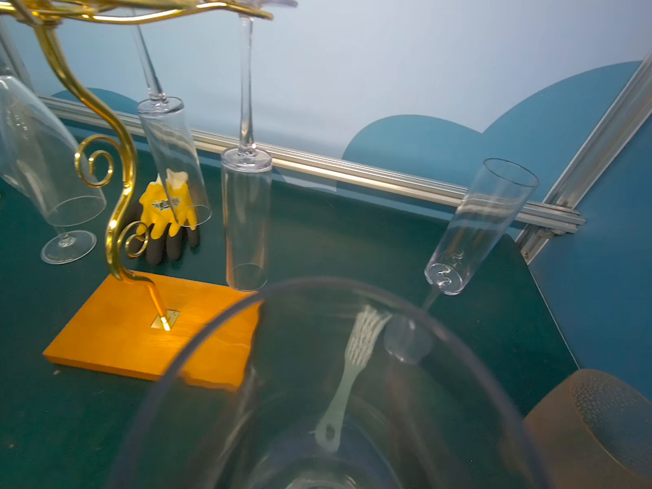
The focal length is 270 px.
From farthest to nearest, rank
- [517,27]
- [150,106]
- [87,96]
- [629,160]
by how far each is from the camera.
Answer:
[629,160], [517,27], [150,106], [87,96]

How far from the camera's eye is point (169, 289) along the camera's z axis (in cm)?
36.9

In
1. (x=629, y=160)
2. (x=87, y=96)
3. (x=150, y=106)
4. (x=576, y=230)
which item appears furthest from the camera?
(x=576, y=230)

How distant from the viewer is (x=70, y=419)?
0.280 meters

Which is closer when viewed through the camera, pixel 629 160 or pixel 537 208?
pixel 629 160

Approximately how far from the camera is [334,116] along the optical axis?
0.531 meters

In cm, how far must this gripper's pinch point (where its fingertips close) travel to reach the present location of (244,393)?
26.8

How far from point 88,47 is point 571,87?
35.98 inches

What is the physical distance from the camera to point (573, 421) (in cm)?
26.7

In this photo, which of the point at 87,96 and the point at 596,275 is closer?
the point at 87,96

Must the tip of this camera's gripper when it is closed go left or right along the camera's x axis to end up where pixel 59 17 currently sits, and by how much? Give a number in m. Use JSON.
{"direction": "left", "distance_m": 0.144}

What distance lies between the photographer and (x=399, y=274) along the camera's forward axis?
0.477 m

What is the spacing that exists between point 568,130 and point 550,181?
0.093 metres

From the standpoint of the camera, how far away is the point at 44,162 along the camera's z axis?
0.247 metres

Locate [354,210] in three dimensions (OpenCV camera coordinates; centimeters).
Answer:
(5.9, -7.1, 58.4)

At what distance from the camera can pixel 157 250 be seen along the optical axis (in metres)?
0.415

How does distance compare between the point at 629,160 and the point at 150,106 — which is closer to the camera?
the point at 150,106

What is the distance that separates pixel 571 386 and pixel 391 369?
0.171 metres

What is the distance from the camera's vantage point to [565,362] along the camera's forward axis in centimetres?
40.7

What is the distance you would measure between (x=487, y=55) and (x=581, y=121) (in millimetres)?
196

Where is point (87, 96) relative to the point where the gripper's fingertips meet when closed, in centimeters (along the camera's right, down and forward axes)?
(-16.3, -14.0, 8.0)

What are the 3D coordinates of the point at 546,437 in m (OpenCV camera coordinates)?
(0.218, 0.179, 0.297)

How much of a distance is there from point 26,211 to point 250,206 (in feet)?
1.640

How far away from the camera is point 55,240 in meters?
0.420

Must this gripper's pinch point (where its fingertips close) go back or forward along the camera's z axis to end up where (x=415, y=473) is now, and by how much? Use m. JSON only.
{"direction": "back", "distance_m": 0.035}

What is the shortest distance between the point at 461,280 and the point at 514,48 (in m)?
0.364

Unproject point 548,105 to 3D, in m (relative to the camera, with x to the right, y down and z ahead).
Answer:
(0.370, -0.217, 0.455)
